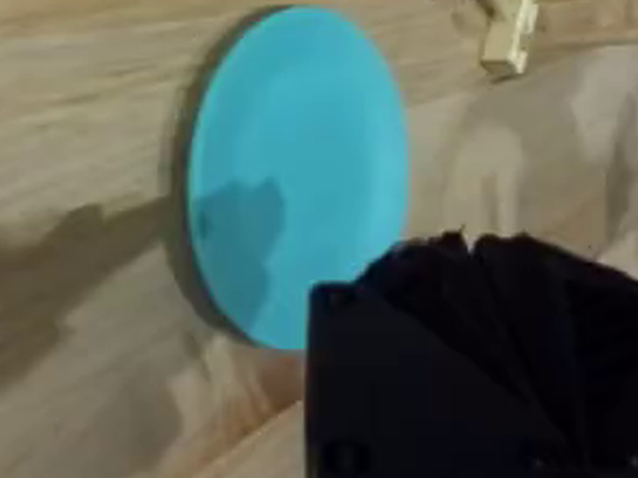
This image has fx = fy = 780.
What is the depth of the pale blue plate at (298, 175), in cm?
25.8
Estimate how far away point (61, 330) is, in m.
0.202
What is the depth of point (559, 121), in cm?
44.4
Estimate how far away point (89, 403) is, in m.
0.210
